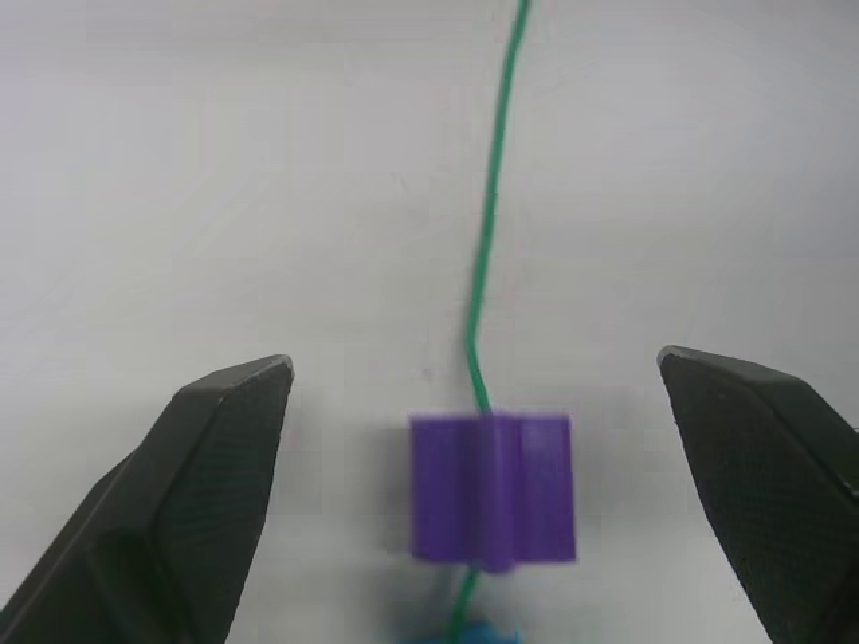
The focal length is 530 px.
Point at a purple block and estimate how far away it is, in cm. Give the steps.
Location: (490, 475)
Edges: (412, 494), (571, 492)
Size in the image = sqrt((571 - 412)**2 + (494 - 492)**2) = 159 px
Physical size ~ 2.9 cm
Depth = focal length * physical size / size in the image = 530 * 2.9 / 159 = 9.7 cm
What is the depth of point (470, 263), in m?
0.14
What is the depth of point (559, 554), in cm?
8.9
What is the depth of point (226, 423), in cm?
7.2
